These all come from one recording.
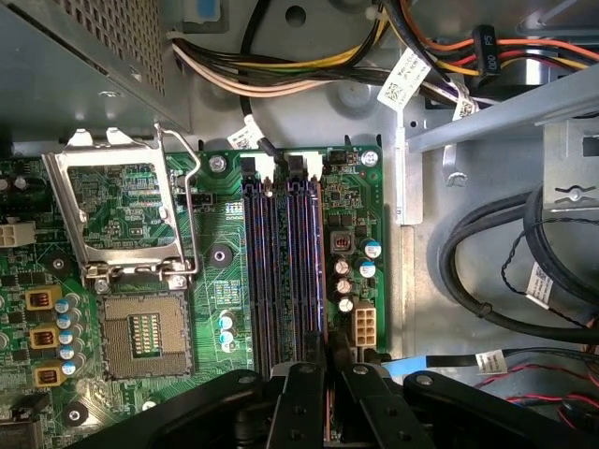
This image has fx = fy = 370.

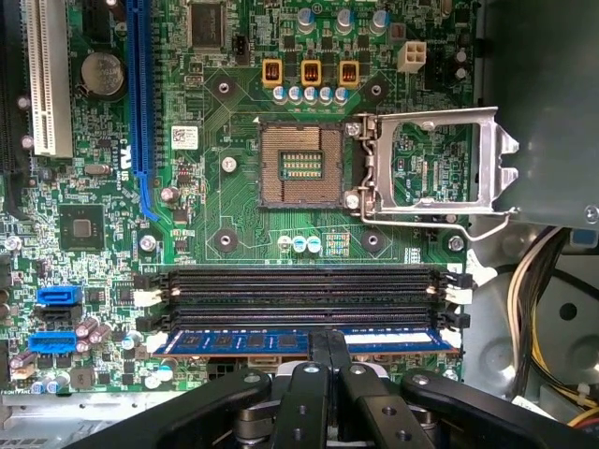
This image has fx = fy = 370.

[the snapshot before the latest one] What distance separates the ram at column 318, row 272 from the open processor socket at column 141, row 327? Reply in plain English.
Around 9.0 centimetres, point to point.
